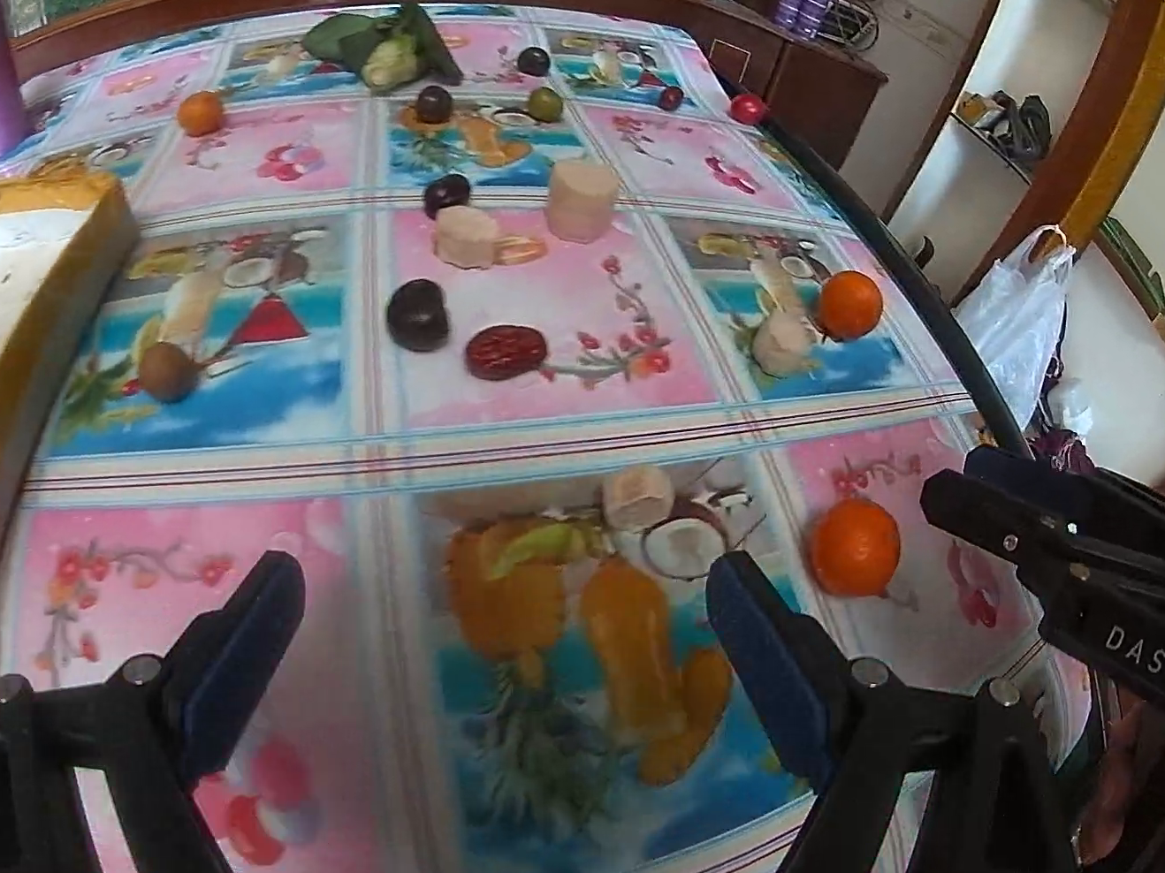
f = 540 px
(1) A robot computes the horizontal offset from the red date to the brown fruit seen at 165,368 in image pixels, with x increasing rightward. Is that offset positive or negative?
Solution: Negative.
(2) Measuring horizontal pixel position from the image's left edge, is the brown fruit seen at 165,368 farther from that edge than the red date?
Solution: No.
